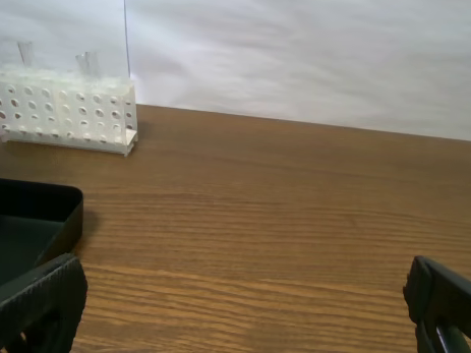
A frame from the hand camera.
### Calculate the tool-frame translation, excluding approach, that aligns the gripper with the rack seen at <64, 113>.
left by 0.244 m, then down by 0.064 m

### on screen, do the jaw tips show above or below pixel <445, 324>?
above

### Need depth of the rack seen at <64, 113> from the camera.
roughly 0.437 m

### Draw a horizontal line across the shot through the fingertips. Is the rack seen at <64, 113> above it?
yes

